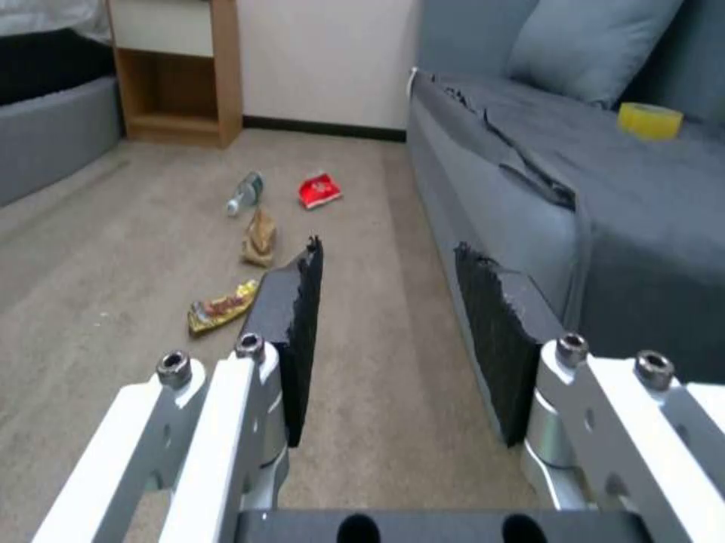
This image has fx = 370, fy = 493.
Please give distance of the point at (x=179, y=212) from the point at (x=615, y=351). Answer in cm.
105.9 cm
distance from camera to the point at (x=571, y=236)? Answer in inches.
15.8 in
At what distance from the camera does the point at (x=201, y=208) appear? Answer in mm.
1086 mm
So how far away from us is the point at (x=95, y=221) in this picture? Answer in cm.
97.6 cm
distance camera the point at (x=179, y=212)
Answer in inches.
41.6 in
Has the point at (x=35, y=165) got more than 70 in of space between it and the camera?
no
